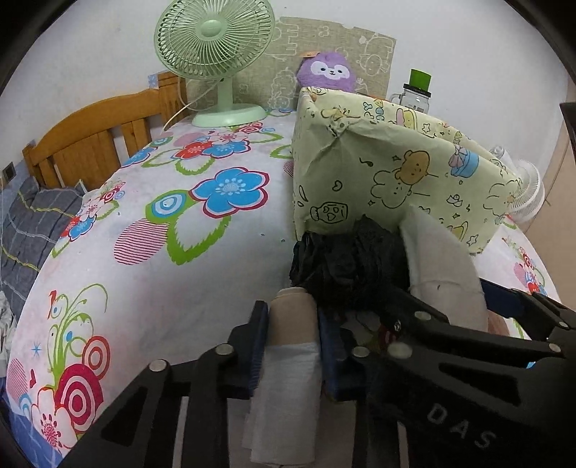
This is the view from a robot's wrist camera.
Is point (322, 181) out past 5 cm from the camera?
[A] No
[B] Yes
Answer:
[B] Yes
Is point (211, 328) out past 8 cm from the camera?
[A] No
[B] Yes
Answer:
[B] Yes
Is point (166, 174) out past 10 cm from the camera?
[A] Yes
[B] No
Answer:
[A] Yes
Is point (177, 362) out past 20 cm from the camera?
[A] No
[B] Yes
Answer:
[A] No
